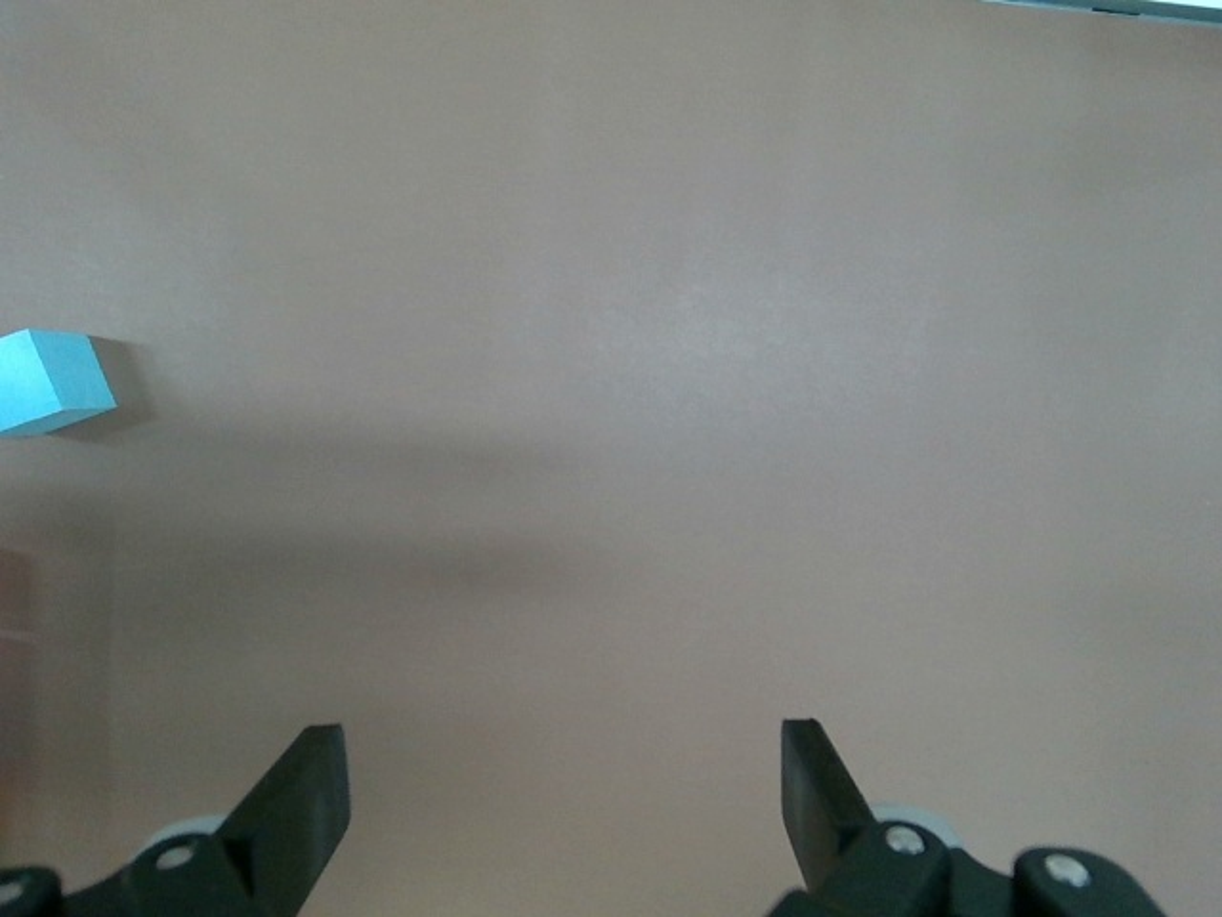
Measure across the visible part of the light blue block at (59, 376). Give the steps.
True size ≈ 6.8 cm
Opposite edges: (59, 333), (59, 428)
Apparent size = 428 − 333 = 95 px
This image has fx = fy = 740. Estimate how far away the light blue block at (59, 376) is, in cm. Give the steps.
Depth = focal length × true size / apparent size = 740 × 6.8 / 95 = 53.0 cm
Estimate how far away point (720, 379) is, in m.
0.571
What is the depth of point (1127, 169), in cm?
56.2
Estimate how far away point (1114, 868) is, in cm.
9.7
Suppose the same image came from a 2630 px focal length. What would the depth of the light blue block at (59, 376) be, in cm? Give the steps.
Depth = focal length × true size / apparent size = 2630 × 6.8 / 95 = 188.3 cm
